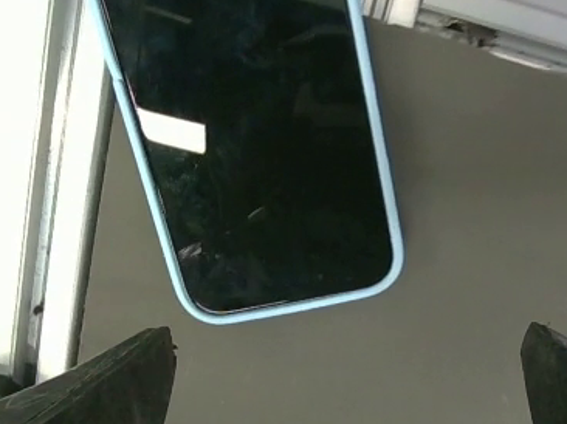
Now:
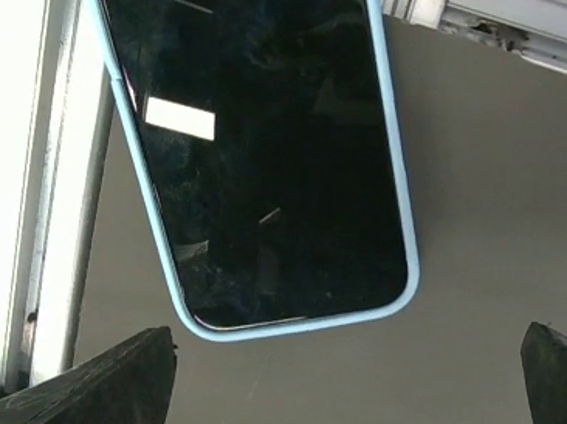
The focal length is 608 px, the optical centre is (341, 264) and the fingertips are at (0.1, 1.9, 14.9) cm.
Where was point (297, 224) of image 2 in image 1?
[289, 212]
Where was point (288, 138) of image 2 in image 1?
[279, 133]
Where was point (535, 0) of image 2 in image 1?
[502, 1]
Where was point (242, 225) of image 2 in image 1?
[238, 213]
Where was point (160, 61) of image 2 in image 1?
[158, 62]
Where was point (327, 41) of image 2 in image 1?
[305, 50]
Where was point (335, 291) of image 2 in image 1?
[326, 273]
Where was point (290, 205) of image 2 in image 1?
[283, 194]
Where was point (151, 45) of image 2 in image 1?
[149, 47]
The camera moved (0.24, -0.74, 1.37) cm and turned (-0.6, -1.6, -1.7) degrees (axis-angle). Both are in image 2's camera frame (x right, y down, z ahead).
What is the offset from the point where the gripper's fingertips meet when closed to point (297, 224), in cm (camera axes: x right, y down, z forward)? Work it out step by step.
Same point in image 1: (289, 212)
Lens distortion: small
Corrected for the turn = (289, 212) rotated by (0.6, 1.6, 1.7) degrees = (308, 204)
Shift in y = 204 − 224 = -20 px
Pixels from centre = 204 − 264 = -60 px
Depth = (focal length × move down − pixels from centre × move ahead) ÷ shift = (608 × (-0.74) − (-60) × 1.37) ÷ (-20) = (-449.92 − (-82.2)) ÷ (-20) = -367.72 ÷ (-20) = 18.4 cm
Right of the camera = (x − centre x) × depth ÷ focal length = (297 − 341) × 18.4 ÷ 608 = -1.3 cm
Down from the camera = (y − centre y) × depth ÷ focal length = (224 − 264) × 18.4 ÷ 608 = -1.2 cm
Offset = (right, down, depth) − fingertips = (-1.3, -1.2, 18.4) − (0.1, 1.9, 14.9) = (-1.4, -3.1, 3.5) cm
Is that point where the fingertips would close? no
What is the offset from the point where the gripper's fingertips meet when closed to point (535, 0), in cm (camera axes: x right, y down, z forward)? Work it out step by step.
Same point in image 1: (502, 1)
Lens distortion: small
Corrected for the turn = (502, 1) rotated by (0.6, 1.6, 1.7) degrees = (529, -4)
Shift in x = 529 − 535 = -6 px, too small to triangulate
Depth ≈ 19.0 cm
Right of the camera = (x − centre x) × depth ÷ focal length = (535 − 341) × 19.0 ÷ 608 = 6.1 cm
Down from the camera = (y − centre y) × depth ÷ focal length = (0 − 264) × 19.0 ÷ 608 = -8.2 cm
Offset = (right, down, depth) − fingertips = (6.1, -8.2, 19.0) − (0.1, 1.9, 14.9) = (6.0, -10.1, 4.1) cm
Is that point where the fingertips would close? no
